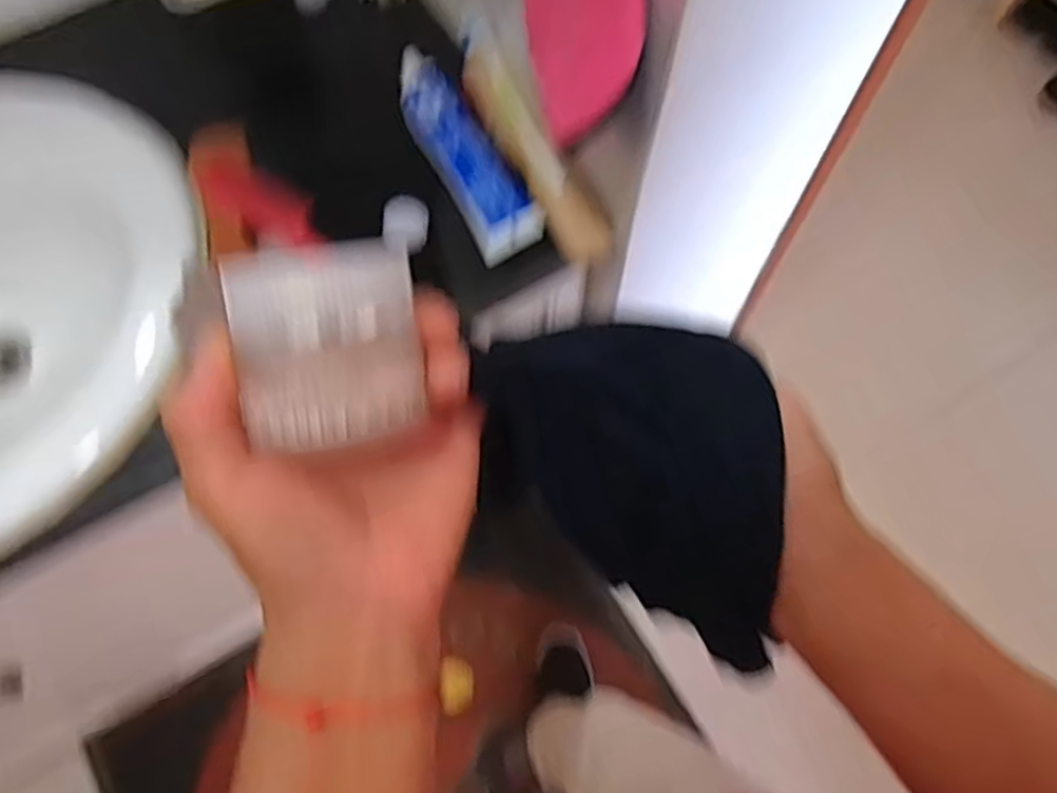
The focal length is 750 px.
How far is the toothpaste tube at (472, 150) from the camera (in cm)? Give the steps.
Endpoints: (405, 47), (520, 250)
True size ≈ 20.6 cm
Apparent size = √((520 - 405)² + (250 - 47)²) = 233 px
Depth = focal length × true size / apparent size = 750 × 20.6 / 233 = 66.3 cm
